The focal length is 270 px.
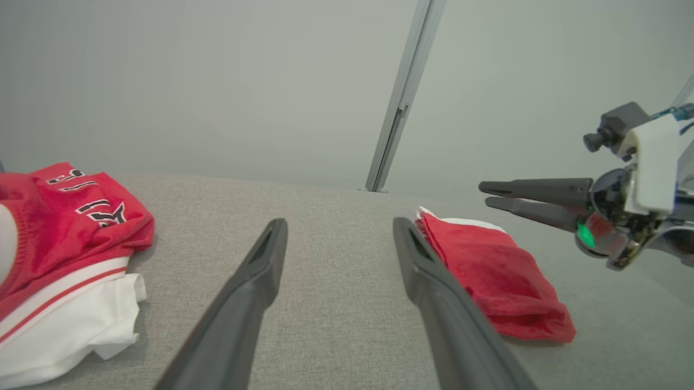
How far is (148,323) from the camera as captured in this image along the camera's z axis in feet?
0.664

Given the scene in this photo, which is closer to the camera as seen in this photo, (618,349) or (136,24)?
(618,349)

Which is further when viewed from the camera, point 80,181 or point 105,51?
point 105,51

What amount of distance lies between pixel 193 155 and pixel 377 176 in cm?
51.6

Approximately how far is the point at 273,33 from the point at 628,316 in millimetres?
788

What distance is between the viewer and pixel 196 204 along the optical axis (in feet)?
1.169

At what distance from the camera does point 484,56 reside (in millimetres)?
709

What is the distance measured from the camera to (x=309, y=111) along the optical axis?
0.685 meters

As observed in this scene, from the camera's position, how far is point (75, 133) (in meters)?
0.581

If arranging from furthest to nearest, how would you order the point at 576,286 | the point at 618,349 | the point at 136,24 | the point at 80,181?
the point at 136,24 → the point at 576,286 → the point at 618,349 → the point at 80,181

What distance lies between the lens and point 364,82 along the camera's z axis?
0.681m

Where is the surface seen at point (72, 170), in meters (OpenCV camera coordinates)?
(-0.291, -0.019, 0.270)

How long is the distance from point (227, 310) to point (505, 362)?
6.3 centimetres

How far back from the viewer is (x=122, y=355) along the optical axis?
0.179m

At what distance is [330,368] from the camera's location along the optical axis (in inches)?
8.11

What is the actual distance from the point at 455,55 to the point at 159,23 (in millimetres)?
691

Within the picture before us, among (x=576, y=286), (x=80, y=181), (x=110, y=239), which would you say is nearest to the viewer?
(x=110, y=239)

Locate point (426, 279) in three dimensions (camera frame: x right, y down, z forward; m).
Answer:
(0.023, 0.026, 0.075)

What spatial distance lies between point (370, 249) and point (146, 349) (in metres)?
0.237

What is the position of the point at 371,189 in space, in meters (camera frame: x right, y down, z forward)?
(0.077, 0.004, 0.846)

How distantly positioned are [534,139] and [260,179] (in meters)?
0.871

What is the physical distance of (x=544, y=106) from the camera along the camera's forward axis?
80.8 cm

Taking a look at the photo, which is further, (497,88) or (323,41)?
(497,88)
